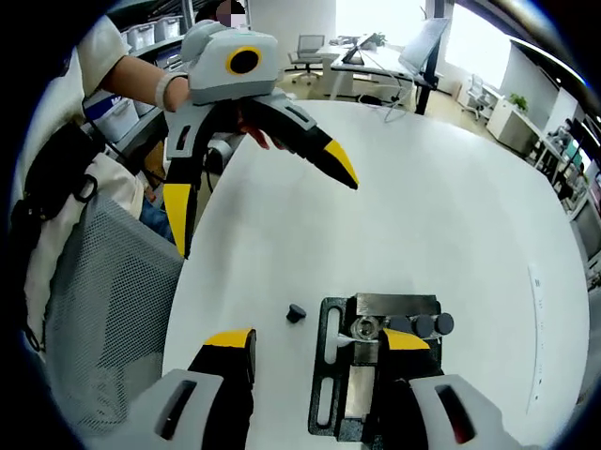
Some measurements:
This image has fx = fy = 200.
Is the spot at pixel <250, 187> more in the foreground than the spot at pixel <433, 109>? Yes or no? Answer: yes
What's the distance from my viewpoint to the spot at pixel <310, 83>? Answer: 258.4 centimetres
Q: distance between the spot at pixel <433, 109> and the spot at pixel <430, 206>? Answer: 332.8 centimetres
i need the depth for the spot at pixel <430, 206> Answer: 26.2 centimetres
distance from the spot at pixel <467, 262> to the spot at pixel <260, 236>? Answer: 28.6 centimetres
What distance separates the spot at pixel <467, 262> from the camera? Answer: 21.4 centimetres
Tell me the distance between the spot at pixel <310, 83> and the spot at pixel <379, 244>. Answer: 348.8 centimetres
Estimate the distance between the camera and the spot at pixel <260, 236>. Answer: 24.4 centimetres
